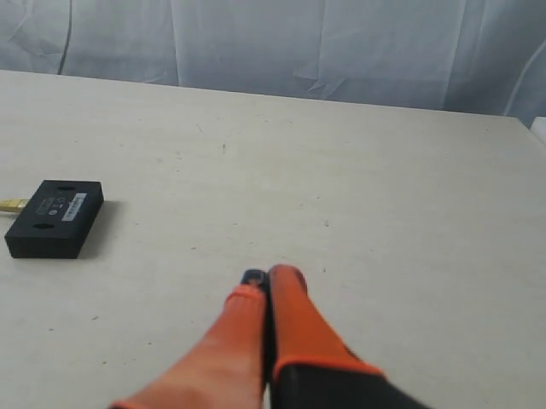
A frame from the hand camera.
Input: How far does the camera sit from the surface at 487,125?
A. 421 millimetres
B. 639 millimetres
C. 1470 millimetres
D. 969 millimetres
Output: B
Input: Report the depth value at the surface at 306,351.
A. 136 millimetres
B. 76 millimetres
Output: B
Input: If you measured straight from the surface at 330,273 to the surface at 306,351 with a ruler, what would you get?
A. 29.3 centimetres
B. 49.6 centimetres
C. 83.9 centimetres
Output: A
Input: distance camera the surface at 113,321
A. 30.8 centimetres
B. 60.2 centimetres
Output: A
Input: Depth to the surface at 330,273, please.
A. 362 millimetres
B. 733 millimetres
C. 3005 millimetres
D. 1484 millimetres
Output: A
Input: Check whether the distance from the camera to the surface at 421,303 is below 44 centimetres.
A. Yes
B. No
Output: A
